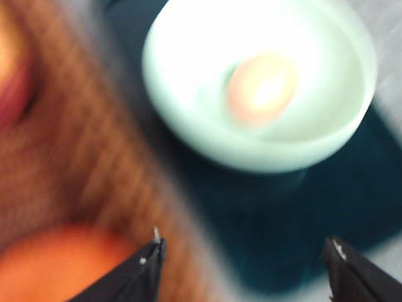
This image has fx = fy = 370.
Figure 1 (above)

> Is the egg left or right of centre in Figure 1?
right
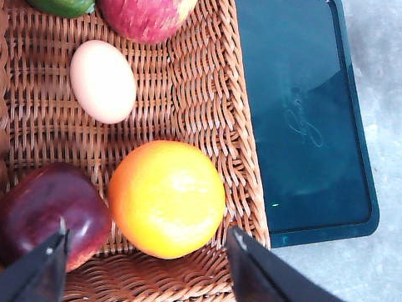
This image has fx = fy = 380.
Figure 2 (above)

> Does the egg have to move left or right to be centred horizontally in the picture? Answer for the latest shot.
right
